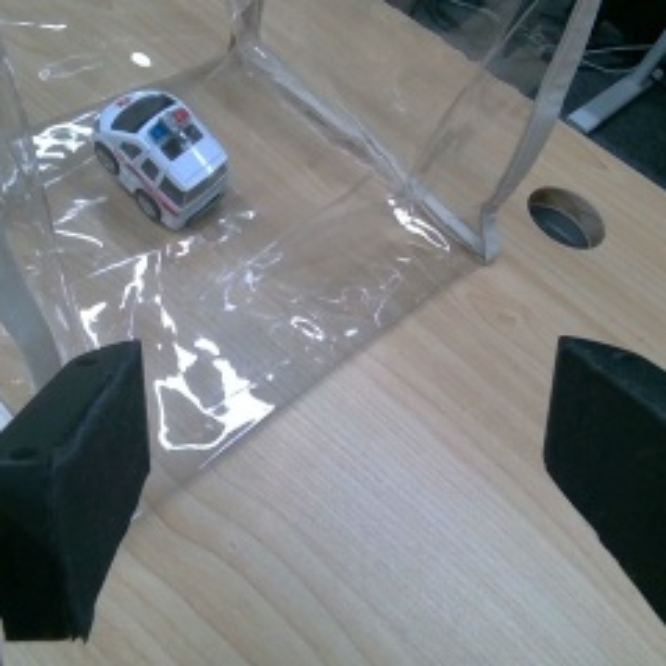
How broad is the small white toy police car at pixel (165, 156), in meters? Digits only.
0.060

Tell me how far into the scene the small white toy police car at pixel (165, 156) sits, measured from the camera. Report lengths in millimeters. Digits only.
260

